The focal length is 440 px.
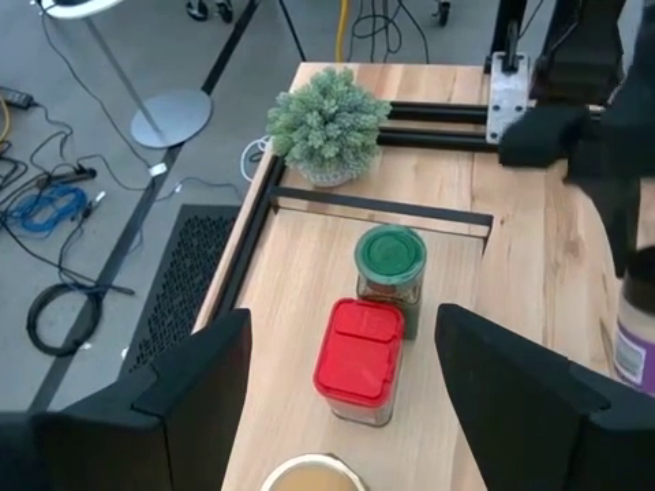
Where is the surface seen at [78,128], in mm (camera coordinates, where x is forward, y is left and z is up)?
(2103, 1220, 571)

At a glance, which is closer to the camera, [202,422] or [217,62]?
[202,422]

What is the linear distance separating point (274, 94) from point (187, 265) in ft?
4.373

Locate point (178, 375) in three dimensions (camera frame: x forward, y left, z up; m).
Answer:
(0.068, 0.024, -0.020)

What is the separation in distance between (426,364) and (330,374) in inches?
4.21

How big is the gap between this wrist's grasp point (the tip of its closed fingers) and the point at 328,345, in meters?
0.179

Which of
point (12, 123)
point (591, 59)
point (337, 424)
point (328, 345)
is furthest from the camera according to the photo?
point (12, 123)

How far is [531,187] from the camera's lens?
59.2cm

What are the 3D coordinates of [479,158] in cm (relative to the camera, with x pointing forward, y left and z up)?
(62.8, -21.2, 12.1)

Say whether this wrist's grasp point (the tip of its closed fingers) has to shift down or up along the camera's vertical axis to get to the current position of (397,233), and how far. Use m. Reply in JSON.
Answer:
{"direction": "up", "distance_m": 0.027}

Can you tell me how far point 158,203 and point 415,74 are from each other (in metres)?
1.348

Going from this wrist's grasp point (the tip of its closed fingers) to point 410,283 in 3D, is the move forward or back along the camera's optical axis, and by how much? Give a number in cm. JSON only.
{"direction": "forward", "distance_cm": 16.5}

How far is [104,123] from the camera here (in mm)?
2101

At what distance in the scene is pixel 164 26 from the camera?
2.479 m

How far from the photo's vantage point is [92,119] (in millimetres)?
2126

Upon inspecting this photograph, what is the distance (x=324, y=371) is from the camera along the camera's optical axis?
0.273 meters

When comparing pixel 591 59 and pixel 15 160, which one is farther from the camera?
pixel 15 160

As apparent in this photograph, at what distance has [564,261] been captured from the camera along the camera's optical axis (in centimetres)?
53.2

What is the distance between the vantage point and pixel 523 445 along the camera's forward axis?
0.232ft

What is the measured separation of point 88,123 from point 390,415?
2293 millimetres

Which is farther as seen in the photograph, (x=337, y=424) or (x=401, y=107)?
(x=401, y=107)

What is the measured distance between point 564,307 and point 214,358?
20.37 inches

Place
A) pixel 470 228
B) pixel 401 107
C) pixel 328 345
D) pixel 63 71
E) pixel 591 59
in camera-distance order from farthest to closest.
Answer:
pixel 63 71 > pixel 401 107 > pixel 591 59 > pixel 470 228 > pixel 328 345

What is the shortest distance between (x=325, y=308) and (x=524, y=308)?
0.260 meters

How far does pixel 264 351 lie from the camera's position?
36.9cm

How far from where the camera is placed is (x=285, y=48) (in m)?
2.221

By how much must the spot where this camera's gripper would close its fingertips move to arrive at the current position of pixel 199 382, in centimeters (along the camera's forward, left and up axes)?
(-4.2, 2.5, -0.1)
